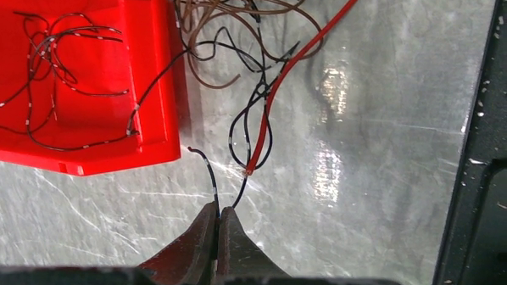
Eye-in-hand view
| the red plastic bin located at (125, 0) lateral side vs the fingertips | left |
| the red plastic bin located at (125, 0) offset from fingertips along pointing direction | 12.2 centimeters |
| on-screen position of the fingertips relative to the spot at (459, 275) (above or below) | above |
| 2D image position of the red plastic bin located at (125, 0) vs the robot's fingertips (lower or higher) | higher |
